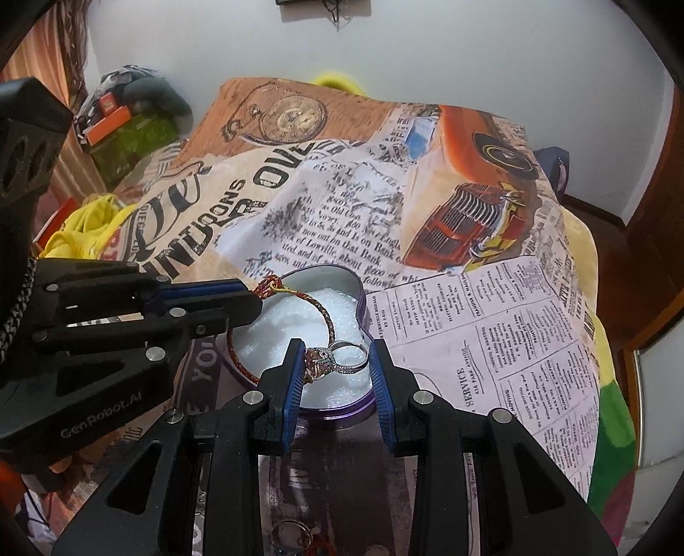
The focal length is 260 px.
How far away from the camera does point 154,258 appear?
18.6 cm

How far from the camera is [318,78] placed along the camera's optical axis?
100.9cm

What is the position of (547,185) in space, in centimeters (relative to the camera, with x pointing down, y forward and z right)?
(-17.3, 33.1, 38.1)

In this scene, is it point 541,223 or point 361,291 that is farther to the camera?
point 541,223

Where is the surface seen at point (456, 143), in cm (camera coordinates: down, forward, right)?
(-27.7, 43.3, 24.4)

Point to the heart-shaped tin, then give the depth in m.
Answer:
(361, 299), 0.162 m

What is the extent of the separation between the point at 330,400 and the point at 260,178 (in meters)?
0.243

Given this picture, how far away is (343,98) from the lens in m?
0.572

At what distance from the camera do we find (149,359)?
0.067 m

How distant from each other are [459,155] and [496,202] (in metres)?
0.211

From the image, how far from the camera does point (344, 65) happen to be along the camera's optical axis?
93.0cm

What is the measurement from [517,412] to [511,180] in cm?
38.9

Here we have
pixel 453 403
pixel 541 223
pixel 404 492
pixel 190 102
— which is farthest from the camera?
pixel 190 102

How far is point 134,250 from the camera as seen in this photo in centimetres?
25.9

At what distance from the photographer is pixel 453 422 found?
6.2 centimetres

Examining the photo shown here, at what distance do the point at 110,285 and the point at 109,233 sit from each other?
0.459m

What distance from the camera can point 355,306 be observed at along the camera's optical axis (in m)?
0.165

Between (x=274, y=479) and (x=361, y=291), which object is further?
(x=361, y=291)
